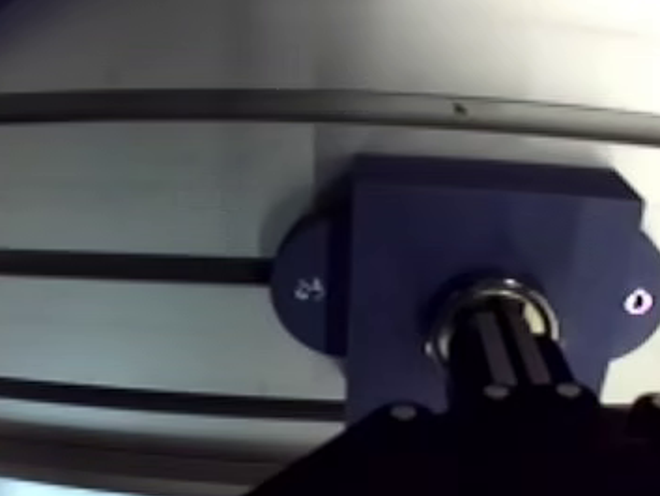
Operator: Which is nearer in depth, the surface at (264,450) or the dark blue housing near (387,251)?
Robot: The dark blue housing near (387,251).
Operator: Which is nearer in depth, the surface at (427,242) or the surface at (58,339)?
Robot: The surface at (427,242).
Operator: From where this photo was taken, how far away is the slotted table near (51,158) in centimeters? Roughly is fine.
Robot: 20 cm.
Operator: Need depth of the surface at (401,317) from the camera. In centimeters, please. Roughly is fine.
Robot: 19 cm.
